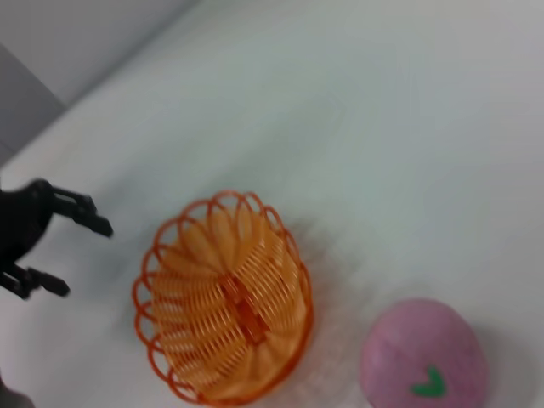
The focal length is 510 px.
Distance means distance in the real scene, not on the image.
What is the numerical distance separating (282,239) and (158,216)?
19.2cm

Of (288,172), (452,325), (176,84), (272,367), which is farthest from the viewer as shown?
(176,84)

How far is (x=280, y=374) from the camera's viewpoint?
306 millimetres

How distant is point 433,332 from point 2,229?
32.6 centimetres

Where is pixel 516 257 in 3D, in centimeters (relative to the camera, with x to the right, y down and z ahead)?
(14.1, 3.1, 30.7)

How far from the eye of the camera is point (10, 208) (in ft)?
1.348

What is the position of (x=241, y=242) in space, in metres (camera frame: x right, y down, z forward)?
(-0.028, 0.029, 0.401)

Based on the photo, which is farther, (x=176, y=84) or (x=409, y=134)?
(x=176, y=84)

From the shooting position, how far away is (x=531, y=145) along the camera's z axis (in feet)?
1.149

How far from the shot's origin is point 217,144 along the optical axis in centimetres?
52.9

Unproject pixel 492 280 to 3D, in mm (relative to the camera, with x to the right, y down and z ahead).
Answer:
(126, 45, 305)

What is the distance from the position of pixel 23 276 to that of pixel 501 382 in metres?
0.347

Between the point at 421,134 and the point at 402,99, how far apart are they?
0.050 m

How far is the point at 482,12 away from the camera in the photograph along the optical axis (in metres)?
0.460

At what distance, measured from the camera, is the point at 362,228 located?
14.70 inches

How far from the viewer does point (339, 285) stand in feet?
1.157

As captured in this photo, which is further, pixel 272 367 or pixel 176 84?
pixel 176 84

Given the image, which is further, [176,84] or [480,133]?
[176,84]

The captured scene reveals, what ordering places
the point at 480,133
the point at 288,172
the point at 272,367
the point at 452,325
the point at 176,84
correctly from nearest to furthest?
the point at 452,325
the point at 272,367
the point at 480,133
the point at 288,172
the point at 176,84

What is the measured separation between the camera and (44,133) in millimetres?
756

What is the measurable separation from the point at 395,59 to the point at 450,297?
0.825 ft

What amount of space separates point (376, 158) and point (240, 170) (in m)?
0.137

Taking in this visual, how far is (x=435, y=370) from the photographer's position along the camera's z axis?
246mm
